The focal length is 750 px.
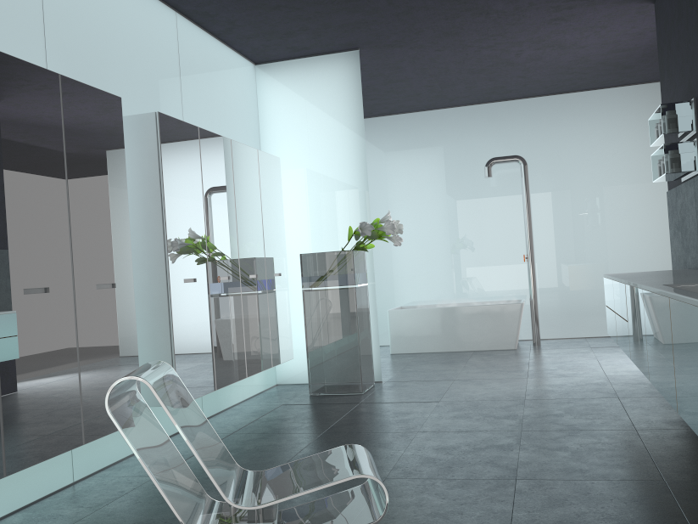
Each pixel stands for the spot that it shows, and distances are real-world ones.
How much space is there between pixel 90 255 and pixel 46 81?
41.8 inches

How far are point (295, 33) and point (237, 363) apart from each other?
138 inches

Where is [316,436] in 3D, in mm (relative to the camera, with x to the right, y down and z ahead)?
(-255, 1373, 5932)

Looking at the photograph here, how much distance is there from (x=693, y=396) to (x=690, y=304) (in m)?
0.38

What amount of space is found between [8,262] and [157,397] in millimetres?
1207

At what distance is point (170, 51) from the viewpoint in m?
6.75

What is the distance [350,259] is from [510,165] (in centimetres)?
506

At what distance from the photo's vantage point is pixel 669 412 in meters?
5.96

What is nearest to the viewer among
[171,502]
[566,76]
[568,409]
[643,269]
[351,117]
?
[171,502]

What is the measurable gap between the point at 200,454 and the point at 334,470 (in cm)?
66

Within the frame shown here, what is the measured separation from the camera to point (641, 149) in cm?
1142

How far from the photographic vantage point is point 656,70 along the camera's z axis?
10706 millimetres

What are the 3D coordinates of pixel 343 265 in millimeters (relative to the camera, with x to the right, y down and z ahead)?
(-63, 35, 7785)

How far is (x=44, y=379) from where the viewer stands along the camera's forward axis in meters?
4.12

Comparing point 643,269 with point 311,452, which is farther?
point 643,269

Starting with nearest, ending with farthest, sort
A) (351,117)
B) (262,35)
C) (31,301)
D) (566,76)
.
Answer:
(31,301) → (262,35) → (351,117) → (566,76)

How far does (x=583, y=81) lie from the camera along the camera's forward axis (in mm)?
11052

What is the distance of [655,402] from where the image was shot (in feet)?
20.9

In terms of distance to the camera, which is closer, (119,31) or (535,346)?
(119,31)

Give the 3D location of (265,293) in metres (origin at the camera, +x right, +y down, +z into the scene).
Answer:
(-0.84, 0.32, 7.55)

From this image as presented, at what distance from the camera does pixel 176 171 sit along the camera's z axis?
230 inches

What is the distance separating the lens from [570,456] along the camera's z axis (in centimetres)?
484

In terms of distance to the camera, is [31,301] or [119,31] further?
[119,31]
